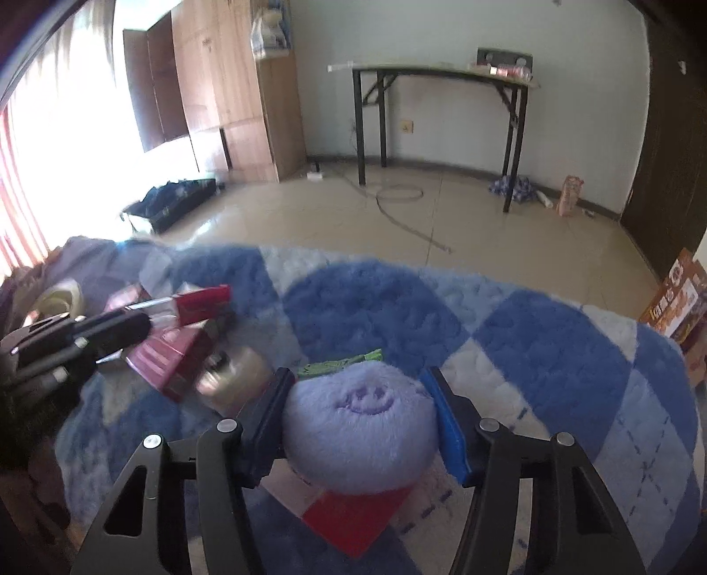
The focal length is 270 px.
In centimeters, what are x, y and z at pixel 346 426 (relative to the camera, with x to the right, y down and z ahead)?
(-0.3, 4.3, 8.5)

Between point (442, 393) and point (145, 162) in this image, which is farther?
point (145, 162)

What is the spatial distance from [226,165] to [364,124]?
3.172ft

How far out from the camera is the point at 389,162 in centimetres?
169.6

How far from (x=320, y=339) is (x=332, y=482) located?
13.8cm

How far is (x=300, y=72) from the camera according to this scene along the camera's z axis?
134.4 cm

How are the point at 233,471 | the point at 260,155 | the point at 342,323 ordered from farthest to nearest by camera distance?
the point at 260,155
the point at 342,323
the point at 233,471

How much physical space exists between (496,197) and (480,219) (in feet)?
1.258

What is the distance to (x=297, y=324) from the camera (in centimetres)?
22.2

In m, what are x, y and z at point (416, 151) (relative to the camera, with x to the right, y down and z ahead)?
(0.405, -0.969, 1.590)

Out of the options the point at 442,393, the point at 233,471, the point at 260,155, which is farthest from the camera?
the point at 260,155

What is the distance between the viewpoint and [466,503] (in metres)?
0.122

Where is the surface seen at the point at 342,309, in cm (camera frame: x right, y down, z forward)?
(-1.1, 0.9, 22.7)

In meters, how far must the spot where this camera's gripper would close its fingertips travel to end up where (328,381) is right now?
0.032

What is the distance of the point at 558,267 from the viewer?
100.1 centimetres

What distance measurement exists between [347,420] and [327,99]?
1.956 m

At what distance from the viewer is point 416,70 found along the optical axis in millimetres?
951

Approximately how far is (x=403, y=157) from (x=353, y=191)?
0.460 m

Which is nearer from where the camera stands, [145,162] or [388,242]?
[388,242]

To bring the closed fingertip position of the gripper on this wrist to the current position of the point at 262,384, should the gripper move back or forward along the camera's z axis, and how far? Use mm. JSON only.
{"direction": "forward", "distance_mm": 36}

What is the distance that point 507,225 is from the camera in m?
1.260

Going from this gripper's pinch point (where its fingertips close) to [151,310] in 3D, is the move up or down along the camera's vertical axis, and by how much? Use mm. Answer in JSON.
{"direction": "up", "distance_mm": 27}

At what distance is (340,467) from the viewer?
0.079m

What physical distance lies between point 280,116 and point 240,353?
175.3cm

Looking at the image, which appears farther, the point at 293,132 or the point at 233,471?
the point at 293,132

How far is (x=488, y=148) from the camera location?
1428 mm

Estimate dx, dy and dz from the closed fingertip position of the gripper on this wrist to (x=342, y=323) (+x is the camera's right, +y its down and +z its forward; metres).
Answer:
(-0.012, -0.016, 0.090)
